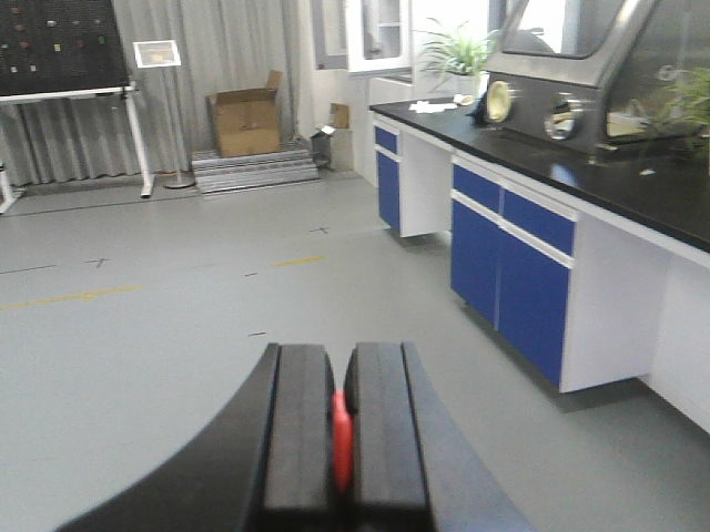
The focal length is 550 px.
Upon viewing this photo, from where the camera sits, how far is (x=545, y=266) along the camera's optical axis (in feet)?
5.343

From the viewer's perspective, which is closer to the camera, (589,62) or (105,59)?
(589,62)

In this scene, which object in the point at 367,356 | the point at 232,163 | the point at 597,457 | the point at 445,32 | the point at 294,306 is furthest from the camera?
the point at 232,163

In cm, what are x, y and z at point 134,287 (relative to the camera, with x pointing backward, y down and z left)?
(-267.9, 22.0, 101.3)

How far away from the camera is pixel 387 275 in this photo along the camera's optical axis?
8.730ft

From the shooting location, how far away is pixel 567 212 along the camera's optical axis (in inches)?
58.40

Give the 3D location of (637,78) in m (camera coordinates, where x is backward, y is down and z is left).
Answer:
(-1.563, -0.468, -0.835)

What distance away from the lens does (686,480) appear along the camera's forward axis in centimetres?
142.1

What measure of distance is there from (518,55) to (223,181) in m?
2.728

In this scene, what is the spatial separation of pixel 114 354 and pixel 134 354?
0.080 meters

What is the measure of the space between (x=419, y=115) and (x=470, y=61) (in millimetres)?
497

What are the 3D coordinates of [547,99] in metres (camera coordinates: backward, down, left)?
(-1.761, -0.460, -0.655)

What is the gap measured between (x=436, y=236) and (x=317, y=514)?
306.8 centimetres

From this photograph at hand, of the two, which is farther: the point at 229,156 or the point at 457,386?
the point at 229,156

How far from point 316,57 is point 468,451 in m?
3.864

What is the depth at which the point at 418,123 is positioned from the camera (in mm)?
2406

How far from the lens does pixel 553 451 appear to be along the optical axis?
5.072 feet

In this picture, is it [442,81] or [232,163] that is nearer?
[442,81]

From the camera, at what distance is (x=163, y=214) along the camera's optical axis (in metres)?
3.726

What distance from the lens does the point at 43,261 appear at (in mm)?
3051

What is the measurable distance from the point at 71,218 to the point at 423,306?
262.8 centimetres

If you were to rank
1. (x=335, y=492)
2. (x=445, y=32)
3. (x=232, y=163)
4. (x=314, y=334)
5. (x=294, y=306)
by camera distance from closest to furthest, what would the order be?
(x=335, y=492) → (x=314, y=334) → (x=294, y=306) → (x=445, y=32) → (x=232, y=163)

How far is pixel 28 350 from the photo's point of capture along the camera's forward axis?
219.1 centimetres
